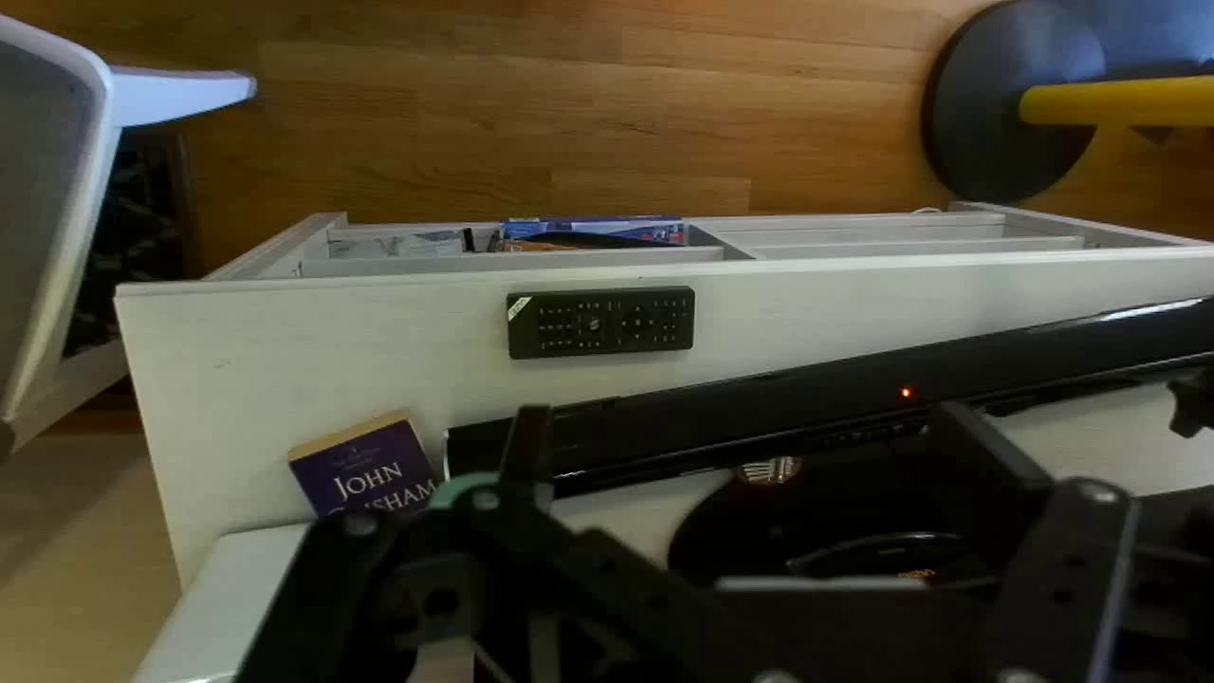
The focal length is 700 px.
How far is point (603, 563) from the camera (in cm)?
9.3
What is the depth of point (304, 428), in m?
0.593
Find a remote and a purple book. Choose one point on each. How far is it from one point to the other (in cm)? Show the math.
Remote: pixel (599, 323), depth ≈ 58.4 cm
Purple book: pixel (365, 470), depth ≈ 58.5 cm
Difference in the image plane ≈ 23.2 cm
Depth difference = 58.5 - 58.4 = 0.1 cm
Total distance = sqrt(difference in the image plane^2 + depth difference^2) = sqrt(23.2^2 + 0.1^2) = 23.2 cm
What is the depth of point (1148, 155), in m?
1.413
